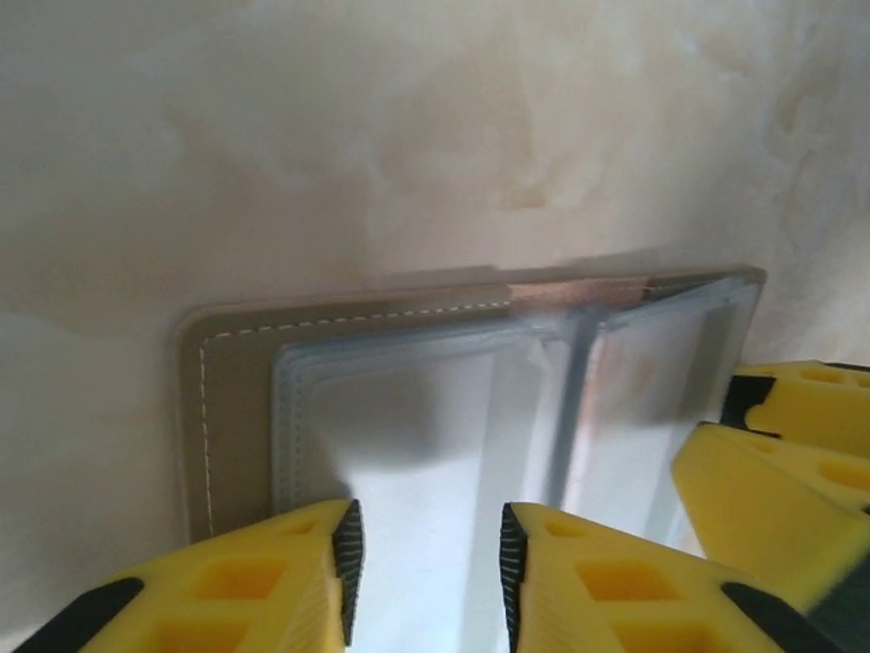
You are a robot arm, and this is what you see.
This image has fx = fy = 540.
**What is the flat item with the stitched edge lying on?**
A beige, marbled surface

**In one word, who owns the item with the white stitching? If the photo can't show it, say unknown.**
Unknown

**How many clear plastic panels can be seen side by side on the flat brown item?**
Two

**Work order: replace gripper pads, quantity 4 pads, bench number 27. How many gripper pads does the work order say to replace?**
The work order says to replace 4 pads.

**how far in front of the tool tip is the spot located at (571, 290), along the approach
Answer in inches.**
Approximately 1.5 inches

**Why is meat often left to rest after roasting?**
So it keeps its juices

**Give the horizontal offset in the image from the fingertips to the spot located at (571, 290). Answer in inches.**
1.2 inches to the right

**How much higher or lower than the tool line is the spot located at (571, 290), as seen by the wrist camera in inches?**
1.2 inches up

